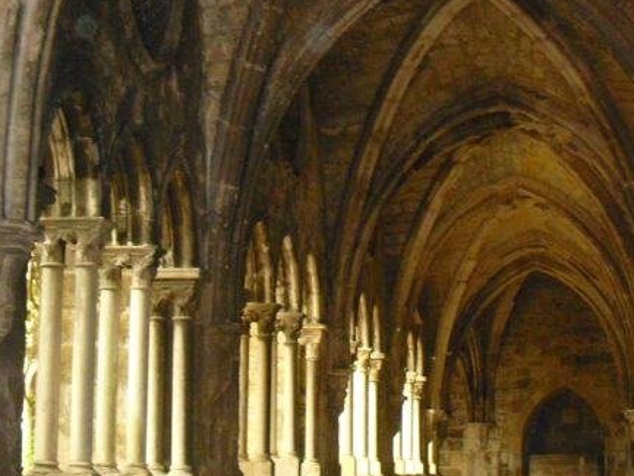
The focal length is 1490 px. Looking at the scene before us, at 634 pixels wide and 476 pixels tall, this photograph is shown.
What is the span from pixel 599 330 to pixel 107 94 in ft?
81.4

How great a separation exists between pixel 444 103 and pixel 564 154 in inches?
99.3

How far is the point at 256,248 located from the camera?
14064 millimetres

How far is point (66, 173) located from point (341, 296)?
7607 mm

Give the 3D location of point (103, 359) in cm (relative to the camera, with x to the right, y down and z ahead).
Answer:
(-139, 79, 976)

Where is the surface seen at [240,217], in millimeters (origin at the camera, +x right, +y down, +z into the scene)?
(-596, -161, 11759)

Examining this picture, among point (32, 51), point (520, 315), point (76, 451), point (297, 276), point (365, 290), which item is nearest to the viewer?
point (32, 51)

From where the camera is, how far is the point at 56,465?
897 centimetres

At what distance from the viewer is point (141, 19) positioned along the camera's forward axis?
10.00 meters

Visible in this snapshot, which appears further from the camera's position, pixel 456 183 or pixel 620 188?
pixel 456 183

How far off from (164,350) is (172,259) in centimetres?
68

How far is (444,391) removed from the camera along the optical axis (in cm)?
2853

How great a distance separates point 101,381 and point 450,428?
24.0 meters

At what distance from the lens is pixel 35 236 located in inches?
290

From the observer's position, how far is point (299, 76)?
12.1m

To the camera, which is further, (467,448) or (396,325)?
(467,448)

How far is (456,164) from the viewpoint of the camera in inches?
777

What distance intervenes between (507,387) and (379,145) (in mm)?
18074

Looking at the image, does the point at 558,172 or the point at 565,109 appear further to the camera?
the point at 558,172

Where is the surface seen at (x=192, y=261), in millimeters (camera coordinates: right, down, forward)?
(-919, 174, 11096)

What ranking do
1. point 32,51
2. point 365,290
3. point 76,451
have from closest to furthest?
point 32,51 → point 76,451 → point 365,290

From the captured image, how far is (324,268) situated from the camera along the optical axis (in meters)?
16.1

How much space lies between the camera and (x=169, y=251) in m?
10.9
